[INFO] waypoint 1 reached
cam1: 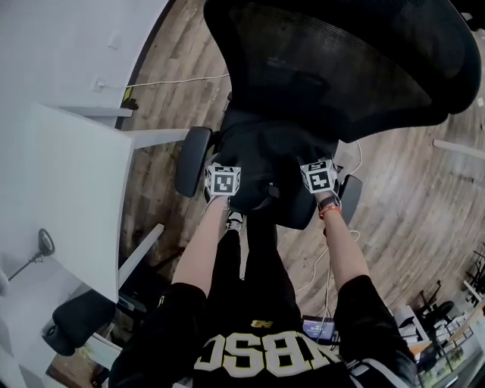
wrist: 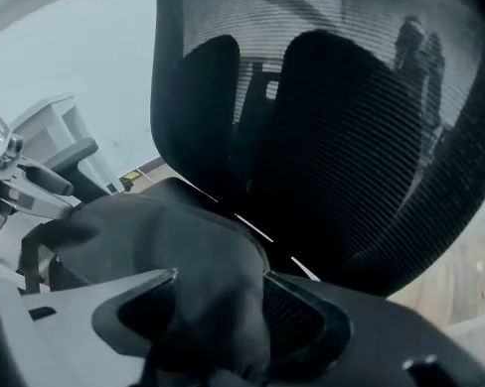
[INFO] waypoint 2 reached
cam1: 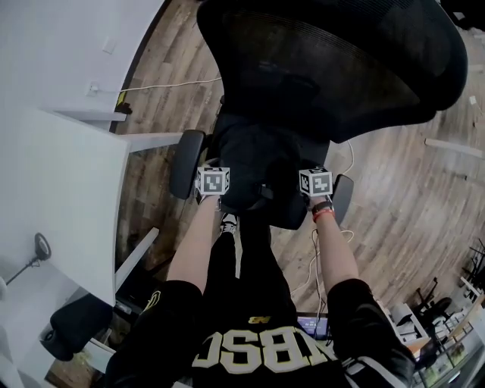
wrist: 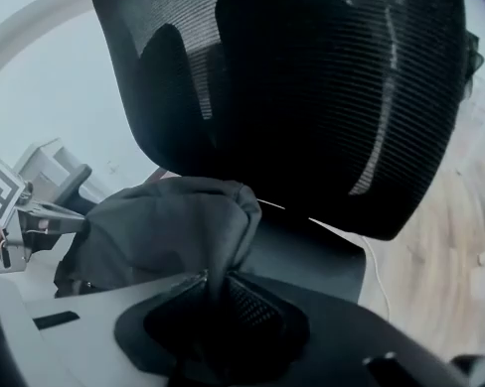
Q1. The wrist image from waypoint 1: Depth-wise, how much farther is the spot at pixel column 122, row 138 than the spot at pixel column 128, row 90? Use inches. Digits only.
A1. 4.5

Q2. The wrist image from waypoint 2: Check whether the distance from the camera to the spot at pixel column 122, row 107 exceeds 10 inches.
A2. Yes

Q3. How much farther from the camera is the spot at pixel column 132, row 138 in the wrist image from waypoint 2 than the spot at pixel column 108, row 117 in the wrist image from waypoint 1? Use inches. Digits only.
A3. 7.8

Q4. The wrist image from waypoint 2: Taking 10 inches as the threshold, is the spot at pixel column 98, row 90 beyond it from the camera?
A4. Yes

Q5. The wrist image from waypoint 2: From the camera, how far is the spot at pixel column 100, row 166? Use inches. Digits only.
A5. 27.6

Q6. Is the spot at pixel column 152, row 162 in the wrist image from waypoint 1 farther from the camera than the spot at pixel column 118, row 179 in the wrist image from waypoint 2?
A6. Yes

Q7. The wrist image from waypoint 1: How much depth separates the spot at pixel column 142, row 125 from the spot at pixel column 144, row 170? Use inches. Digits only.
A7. 6.4

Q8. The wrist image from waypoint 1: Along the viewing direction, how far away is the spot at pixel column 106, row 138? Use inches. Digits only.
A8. 26.7

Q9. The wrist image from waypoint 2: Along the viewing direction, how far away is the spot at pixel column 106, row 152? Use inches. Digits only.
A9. 27.9

